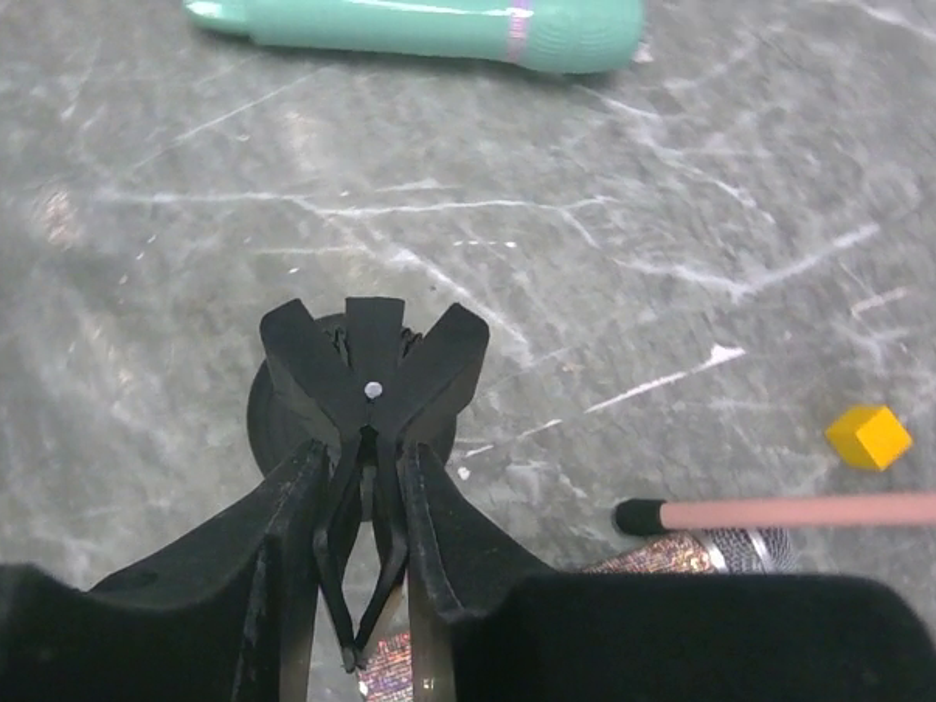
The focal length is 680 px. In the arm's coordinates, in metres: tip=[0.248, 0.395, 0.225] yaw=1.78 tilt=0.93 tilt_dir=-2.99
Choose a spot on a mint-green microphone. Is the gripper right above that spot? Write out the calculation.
Mint-green microphone: pixel (572, 38)
Going straight down, the gripper lands at: (363, 454)
Offset right in the picture ~ 0.111 m
Offset up in the picture ~ 0.199 m
Picture right, in the arm's axes = (cos(yaw), sin(yaw)) = (cos(1.78), sin(1.78)) = (-0.208, 0.978)
Picture up, in the arm's axes = (-sin(yaw), cos(yaw)) = (-0.978, -0.208)
Move = offset right * picture right + offset up * picture up = 0.111 * (-0.208, 0.978) + 0.199 * (-0.978, -0.208) = (-0.218, 0.067) m
Goal = tip + move = (0.248, 0.395) + (-0.218, 0.067) = (0.030, 0.462) m
Length of the move = sqrt((-0.218)**2 + 0.067**2) = 0.228 m
Lined up (within 0.02 m)? 0.228 >= 0.02, so no
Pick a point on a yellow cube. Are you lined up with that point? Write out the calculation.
Yellow cube: pixel (868, 435)
Going straight down, the gripper lands at: (363, 454)
Offset right in the picture ~ 0.278 m
Offset up in the picture ~ -0.005 m, after correcting for the viewing angle (in raw pixels, the point is above the landing spot)
Picture right, in the arm's axes = (cos(yaw), sin(yaw)) = (cos(1.78), sin(1.78)) = (-0.208, 0.978)
Picture up, in the arm's axes = (-sin(yaw), cos(yaw)) = (-0.978, -0.208)
Move = offset right * picture right + offset up * picture up = 0.278 * (-0.208, 0.978) + (-0.005) * (-0.978, -0.208) = (-0.053, 0.273) m
Goal = tip + move = (0.248, 0.395) + (-0.053, 0.273) = (0.195, 0.668) m
Length of the move = sqrt((-0.053)**2 + 0.273**2) = 0.278 m
Lined up (within 0.02 m)? 0.278 >= 0.02, so no
